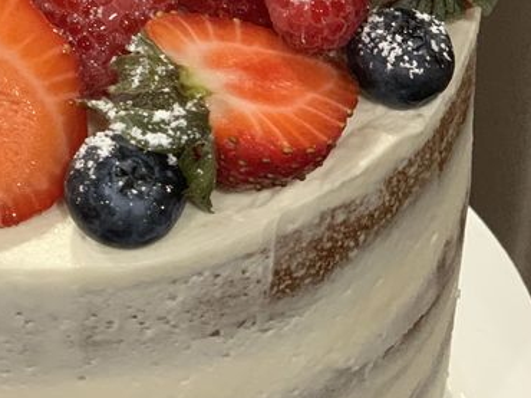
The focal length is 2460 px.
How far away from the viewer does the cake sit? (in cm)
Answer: It's roughly 43.0 centimeters from the lens.
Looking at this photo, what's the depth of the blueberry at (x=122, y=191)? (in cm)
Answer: 41.6 centimeters.
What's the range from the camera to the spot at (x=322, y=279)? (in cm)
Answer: Looks like 44.4 centimeters.
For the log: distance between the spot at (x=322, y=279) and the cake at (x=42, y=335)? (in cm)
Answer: 5.3 centimeters or so.
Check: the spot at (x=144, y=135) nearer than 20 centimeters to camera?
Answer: No
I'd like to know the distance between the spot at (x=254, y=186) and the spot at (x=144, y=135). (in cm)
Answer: About 2.4 centimeters.
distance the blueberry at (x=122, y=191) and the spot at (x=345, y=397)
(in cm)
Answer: 7.9 centimeters
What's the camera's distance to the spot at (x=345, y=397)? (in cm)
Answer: The camera is 46.8 centimeters from the spot at (x=345, y=397).
